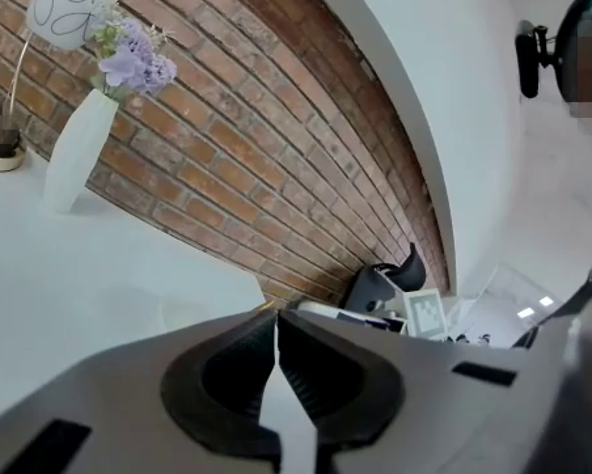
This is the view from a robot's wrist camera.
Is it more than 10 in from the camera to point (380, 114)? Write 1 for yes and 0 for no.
1
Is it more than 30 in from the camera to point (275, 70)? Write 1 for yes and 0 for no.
0
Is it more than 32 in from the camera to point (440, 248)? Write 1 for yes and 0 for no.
1
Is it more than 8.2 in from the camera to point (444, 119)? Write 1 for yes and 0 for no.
1
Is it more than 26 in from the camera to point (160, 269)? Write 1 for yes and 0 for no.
0
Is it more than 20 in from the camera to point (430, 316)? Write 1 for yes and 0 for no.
0
